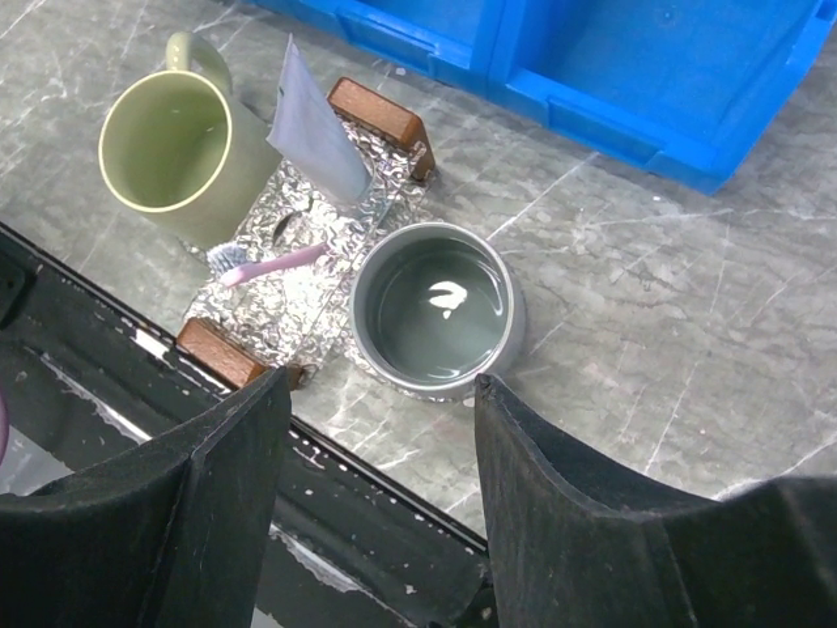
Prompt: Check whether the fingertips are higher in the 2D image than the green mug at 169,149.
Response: no

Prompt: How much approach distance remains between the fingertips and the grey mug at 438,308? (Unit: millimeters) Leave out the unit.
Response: 168

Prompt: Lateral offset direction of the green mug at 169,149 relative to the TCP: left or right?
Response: left

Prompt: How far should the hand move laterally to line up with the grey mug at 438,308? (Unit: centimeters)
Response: right: 3.1

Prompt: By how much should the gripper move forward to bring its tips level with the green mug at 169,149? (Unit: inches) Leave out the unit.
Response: 10.6

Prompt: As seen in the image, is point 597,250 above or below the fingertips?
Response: above

